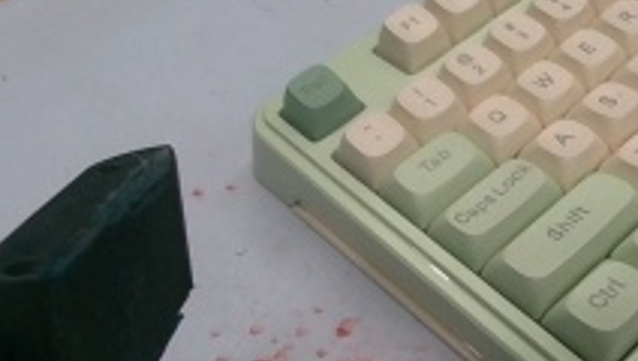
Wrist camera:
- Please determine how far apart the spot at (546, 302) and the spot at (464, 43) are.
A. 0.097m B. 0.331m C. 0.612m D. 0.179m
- A
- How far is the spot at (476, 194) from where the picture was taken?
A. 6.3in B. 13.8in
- A
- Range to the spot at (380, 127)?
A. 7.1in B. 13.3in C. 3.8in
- A
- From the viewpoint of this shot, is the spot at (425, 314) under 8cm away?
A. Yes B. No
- B
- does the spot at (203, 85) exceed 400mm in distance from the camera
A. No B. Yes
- A
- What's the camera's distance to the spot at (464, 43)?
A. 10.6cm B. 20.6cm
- B
